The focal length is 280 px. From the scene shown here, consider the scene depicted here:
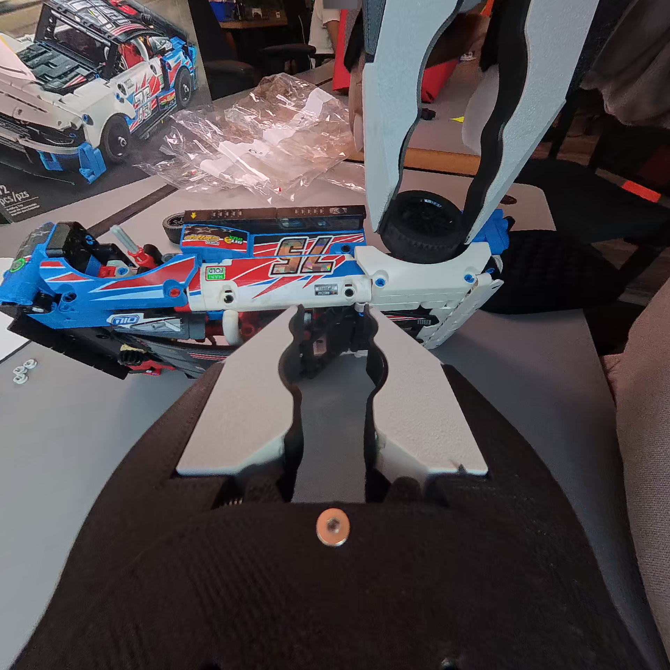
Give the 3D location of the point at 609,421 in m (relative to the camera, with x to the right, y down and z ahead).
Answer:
(0.205, 0.064, 0.210)

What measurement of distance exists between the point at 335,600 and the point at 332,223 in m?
0.158

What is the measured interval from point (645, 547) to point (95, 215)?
0.646 metres

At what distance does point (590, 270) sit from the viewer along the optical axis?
0.298 metres

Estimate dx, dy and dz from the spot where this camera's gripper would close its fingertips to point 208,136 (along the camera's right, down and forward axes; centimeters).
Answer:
(-20.3, -30.3, 29.7)

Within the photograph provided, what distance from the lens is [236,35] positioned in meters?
2.359

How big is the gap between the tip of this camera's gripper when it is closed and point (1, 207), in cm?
52.4

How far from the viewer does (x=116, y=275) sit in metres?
0.152

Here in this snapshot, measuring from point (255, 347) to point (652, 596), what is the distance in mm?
235

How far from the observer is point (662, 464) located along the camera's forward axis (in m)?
0.162

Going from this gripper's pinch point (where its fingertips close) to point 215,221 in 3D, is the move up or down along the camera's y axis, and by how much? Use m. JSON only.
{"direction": "up", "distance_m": 0.047}

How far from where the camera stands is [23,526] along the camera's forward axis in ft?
0.541

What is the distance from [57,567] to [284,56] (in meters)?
1.561

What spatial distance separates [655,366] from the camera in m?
0.188

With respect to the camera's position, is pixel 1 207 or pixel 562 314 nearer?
pixel 562 314

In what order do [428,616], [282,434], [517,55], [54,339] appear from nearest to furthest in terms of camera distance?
[428,616]
[282,434]
[517,55]
[54,339]

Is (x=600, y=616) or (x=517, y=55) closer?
(x=600, y=616)

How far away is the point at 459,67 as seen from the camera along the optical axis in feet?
3.914

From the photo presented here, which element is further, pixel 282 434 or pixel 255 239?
pixel 255 239

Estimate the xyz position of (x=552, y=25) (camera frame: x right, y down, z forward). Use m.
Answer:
(0.079, -0.113, 0.103)

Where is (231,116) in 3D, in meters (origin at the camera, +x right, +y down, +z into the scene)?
(-0.186, -0.391, 0.503)

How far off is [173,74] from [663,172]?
4.903ft

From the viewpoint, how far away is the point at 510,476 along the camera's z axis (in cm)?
6.2

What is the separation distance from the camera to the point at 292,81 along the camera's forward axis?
538 millimetres

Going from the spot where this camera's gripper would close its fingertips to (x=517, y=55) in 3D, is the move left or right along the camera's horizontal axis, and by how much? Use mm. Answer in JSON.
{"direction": "right", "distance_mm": 72}

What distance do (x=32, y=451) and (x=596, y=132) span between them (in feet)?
15.249

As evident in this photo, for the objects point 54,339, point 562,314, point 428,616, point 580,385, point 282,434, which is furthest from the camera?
point 562,314
